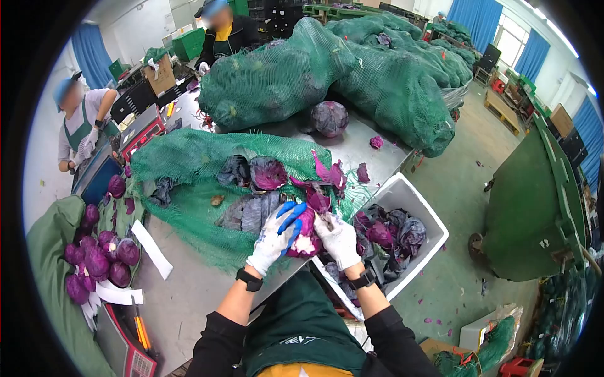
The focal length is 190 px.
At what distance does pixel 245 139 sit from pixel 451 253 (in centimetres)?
175.8

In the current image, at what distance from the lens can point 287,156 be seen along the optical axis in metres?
0.577

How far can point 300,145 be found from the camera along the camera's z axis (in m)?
0.584

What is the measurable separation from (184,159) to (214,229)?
0.257 metres

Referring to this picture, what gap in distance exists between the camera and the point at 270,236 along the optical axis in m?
0.390

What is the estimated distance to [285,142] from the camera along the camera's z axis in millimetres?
568

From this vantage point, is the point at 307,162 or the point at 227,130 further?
the point at 227,130

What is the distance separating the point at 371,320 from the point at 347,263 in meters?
0.147

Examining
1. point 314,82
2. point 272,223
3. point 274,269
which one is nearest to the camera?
point 272,223

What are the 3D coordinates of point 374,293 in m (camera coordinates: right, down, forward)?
(0.116, 0.201, 0.360)

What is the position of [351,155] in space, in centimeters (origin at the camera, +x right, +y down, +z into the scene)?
(11.4, -15.3, 66.6)

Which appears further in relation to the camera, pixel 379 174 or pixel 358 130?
pixel 358 130

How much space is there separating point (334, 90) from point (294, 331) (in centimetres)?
88.2

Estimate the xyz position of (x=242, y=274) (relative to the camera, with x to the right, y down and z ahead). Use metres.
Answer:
(-0.162, 0.160, 0.361)

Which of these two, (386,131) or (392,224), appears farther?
(392,224)

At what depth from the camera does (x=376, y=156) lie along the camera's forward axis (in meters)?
0.673

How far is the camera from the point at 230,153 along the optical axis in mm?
516

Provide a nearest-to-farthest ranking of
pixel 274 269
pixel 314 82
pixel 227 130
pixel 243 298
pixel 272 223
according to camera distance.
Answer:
pixel 243 298 < pixel 272 223 < pixel 274 269 < pixel 314 82 < pixel 227 130

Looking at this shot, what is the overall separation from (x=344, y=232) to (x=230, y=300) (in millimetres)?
275

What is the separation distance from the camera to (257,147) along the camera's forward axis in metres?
0.545

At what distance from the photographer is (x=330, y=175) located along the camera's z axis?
59.2 centimetres

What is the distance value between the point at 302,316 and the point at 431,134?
0.760m

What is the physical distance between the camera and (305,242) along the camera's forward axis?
0.412 m
